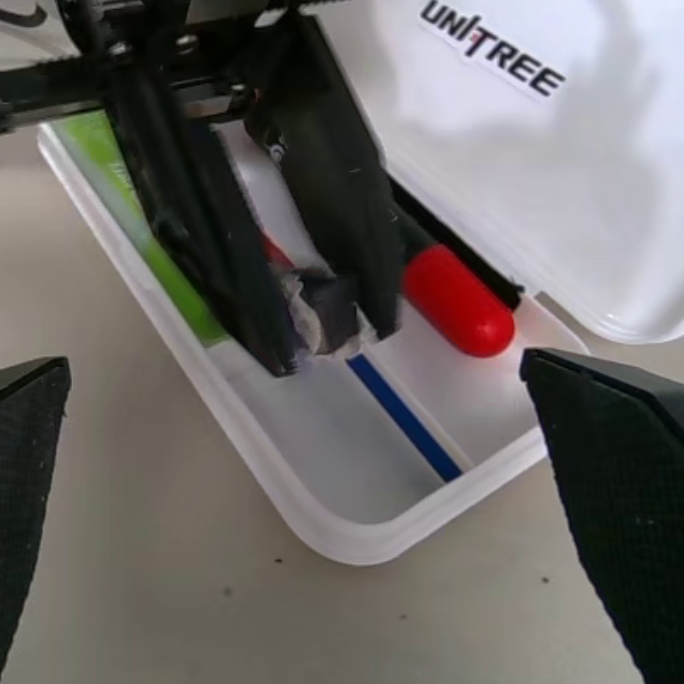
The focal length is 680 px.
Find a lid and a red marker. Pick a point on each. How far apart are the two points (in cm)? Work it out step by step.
Lid: at (579, 82), depth ≈ 17.0 cm
Red marker: at (446, 290), depth ≈ 17.9 cm
Gap across the image ≈ 6.1 cm
Depth gap = 17.9 − 17.0 = 0.9 cm
Total distance = √(gap across the image² + depth gap²) = √(6.1² + 0.9²) = 6.2 cm
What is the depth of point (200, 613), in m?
0.143
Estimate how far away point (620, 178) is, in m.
0.165
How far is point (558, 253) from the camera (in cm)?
17.7
